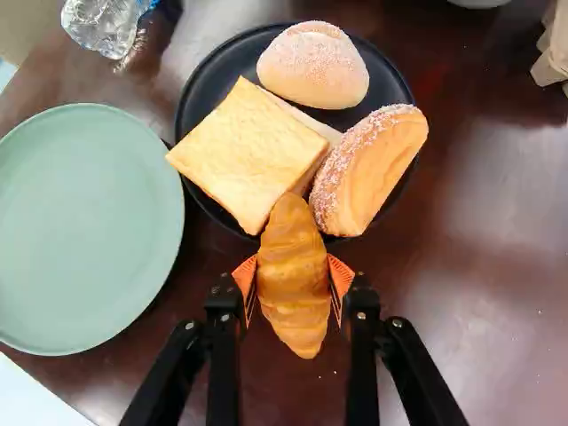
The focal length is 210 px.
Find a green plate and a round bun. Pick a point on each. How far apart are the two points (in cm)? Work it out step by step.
Green plate: pixel (84, 222), depth ~ 22.2 cm
Round bun: pixel (313, 67), depth ~ 19.3 cm
Difference across the image ~ 27.8 cm
Depth difference = 22.2 - 19.3 = 2.9 cm
Total distance = sqrt(difference across the image**2 + depth difference**2) = sqrt(27.8**2 + 2.9**2) = 28.0 cm
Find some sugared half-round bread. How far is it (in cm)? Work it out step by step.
Position in the image: (368, 169)
Edges: (334, 146), (394, 186)
Size in pixels = sqrt((394 - 334)**2 + (186 - 146)**2) = 72 px
Real size ~ 6.1 cm
Depth = focal length * real size / size in pixels = 210 * 6.1 / 72 = 17.8 cm
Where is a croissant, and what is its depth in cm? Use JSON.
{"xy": [294, 284], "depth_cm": 15.2}
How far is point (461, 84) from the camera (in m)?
0.246
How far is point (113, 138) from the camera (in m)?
0.231
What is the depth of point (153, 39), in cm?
26.1
